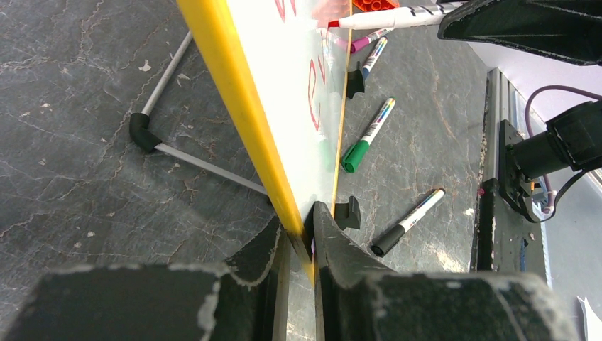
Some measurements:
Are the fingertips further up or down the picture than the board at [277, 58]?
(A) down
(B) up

(A)

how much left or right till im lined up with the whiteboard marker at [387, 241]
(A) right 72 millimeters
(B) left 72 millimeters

(A)

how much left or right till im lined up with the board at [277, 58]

Left 5 millimeters.

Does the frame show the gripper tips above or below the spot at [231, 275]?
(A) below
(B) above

(B)

